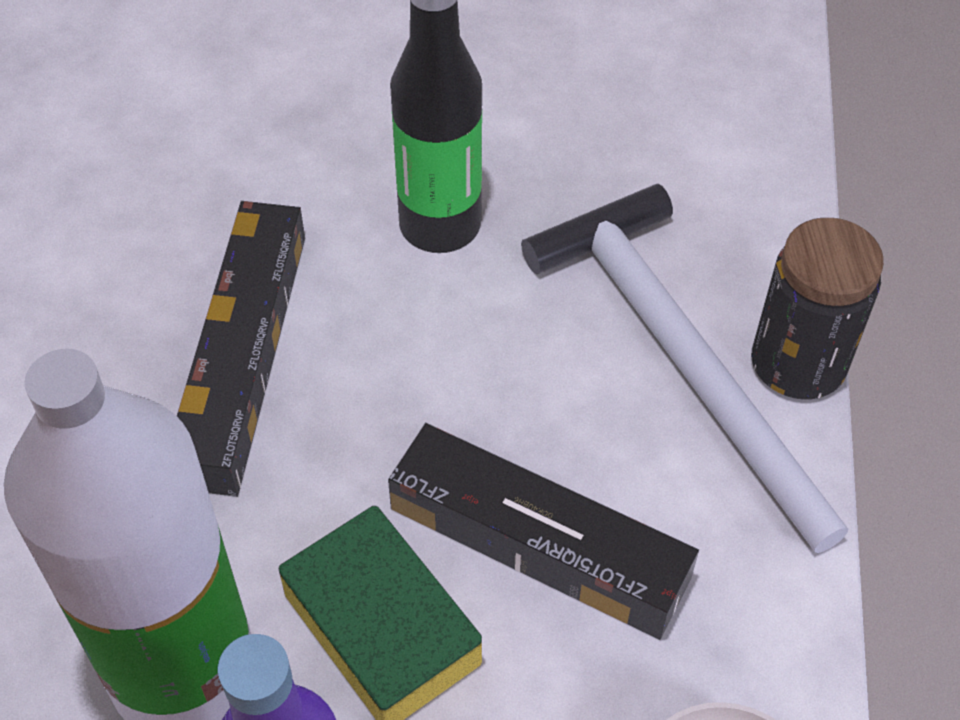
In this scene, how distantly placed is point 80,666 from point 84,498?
0.270 m

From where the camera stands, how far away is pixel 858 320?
2.961ft

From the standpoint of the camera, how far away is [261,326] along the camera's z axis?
0.962m

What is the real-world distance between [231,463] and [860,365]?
130.6 cm

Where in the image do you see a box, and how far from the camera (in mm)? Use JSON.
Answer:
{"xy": [241, 340], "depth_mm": 955}

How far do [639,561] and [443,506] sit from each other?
0.122 m

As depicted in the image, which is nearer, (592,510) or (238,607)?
(238,607)

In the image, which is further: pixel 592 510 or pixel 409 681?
pixel 592 510

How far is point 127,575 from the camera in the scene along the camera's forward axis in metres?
0.669

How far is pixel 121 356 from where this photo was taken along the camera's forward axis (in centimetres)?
99.2

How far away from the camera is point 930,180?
2.208 m

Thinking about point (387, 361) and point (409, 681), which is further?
point (387, 361)

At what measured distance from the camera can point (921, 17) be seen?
2.409 metres

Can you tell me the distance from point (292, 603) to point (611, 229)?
34.6 cm

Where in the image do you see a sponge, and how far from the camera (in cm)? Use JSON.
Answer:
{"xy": [381, 615], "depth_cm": 84.4}

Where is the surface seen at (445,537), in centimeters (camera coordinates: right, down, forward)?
(-2.2, 11.1, 91.6)

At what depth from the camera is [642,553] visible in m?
0.865

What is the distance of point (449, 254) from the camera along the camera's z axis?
1043 millimetres

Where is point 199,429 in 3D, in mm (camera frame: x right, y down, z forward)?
(-176, 44, 917)
